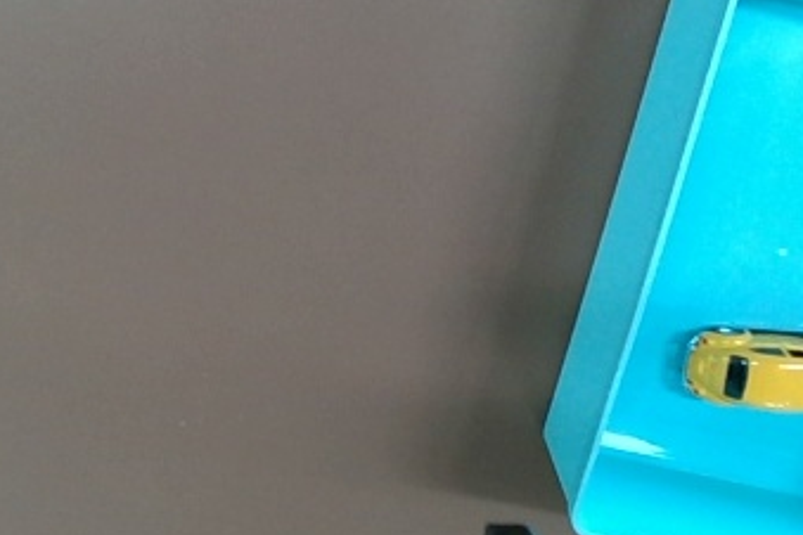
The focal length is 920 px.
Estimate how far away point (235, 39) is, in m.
0.541
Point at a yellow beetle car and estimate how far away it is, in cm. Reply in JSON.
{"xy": [771, 370], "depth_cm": 53.4}
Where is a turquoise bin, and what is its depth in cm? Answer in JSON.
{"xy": [633, 256], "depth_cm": 47.4}
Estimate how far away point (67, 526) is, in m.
0.597
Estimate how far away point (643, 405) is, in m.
0.575
